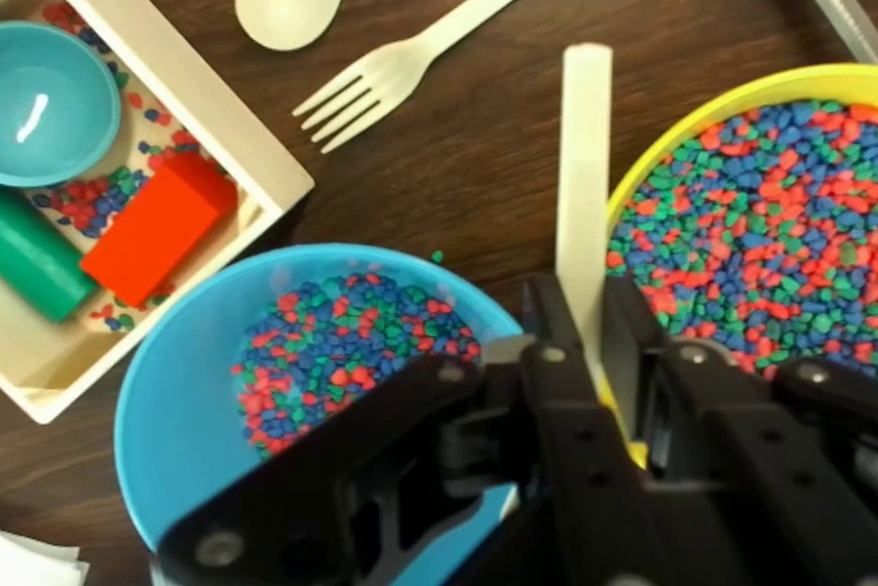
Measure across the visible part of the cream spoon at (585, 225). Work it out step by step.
True span: about 1.2 cm
Edge pixels: (556, 225), (607, 225)
Apparent span = 607 - 556 = 51 px
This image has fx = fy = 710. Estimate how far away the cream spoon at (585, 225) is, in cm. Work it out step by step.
Depth = focal length * true span / apparent span = 710 * 1.2 / 51 = 16.7 cm
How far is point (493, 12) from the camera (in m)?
0.290
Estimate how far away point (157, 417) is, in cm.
28.8
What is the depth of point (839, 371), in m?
0.119
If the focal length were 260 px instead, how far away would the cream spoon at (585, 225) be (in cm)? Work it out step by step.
Depth = focal length * true span / apparent span = 260 * 1.2 / 51 = 6.1 cm
